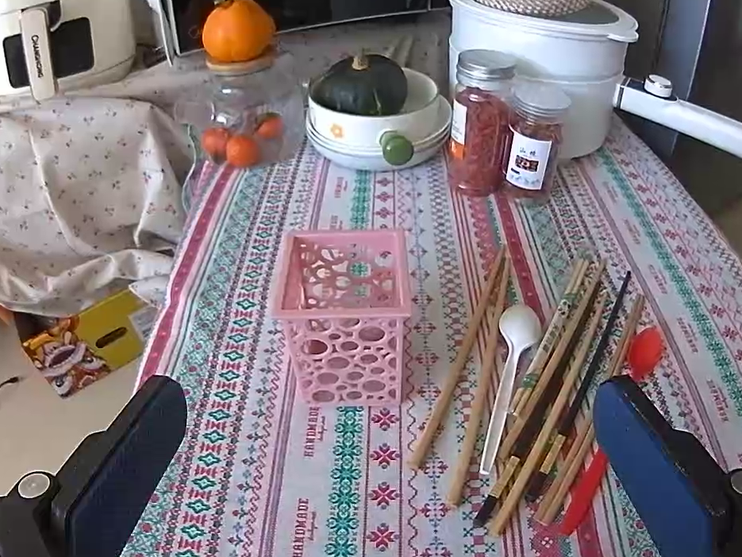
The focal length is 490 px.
Assuming grippers parked at each side edge of the image and the closer one picks things up, will the right gripper pick up the red spoon at pixel (x=644, y=351)?
A) no B) yes
B) yes
If the white spoon at pixel (x=508, y=364) drifted to the right in the image and the red spoon at pixel (x=644, y=351) didn't move, would the two get closer horizontally?
A) yes B) no
A) yes
Suppose another picture is butted against this photo's right edge. Is the white spoon at pixel (x=508, y=364) nearer that shared border than the opposite edge?
A) no B) yes
B) yes
